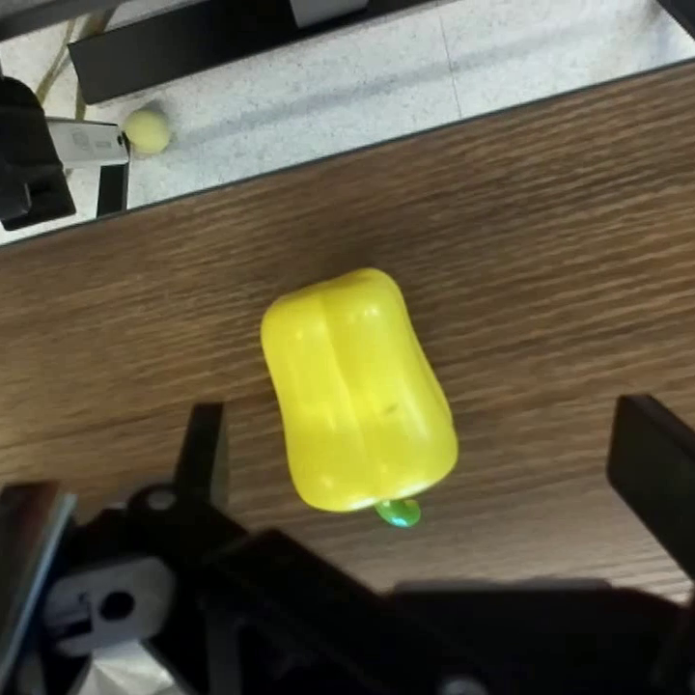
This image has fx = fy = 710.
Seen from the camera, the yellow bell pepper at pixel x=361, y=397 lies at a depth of 16.3 centimeters.
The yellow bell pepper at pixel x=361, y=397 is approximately 3.9 centimeters in width.
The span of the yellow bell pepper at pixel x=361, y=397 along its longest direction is 6.6 centimeters.
